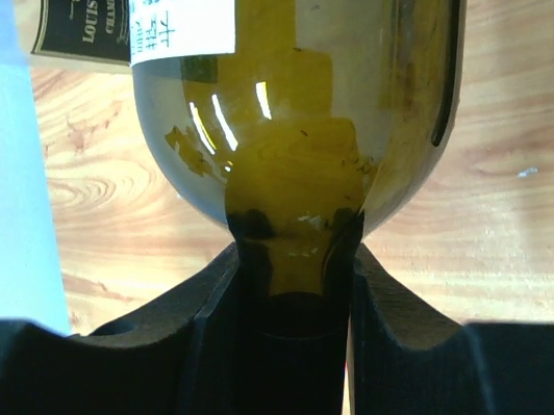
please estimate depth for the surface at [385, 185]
9.7cm
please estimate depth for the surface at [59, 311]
64.0cm
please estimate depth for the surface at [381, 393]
6.6cm
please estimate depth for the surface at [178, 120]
9.8cm
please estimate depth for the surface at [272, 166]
9.2cm
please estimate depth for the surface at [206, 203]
10.6cm
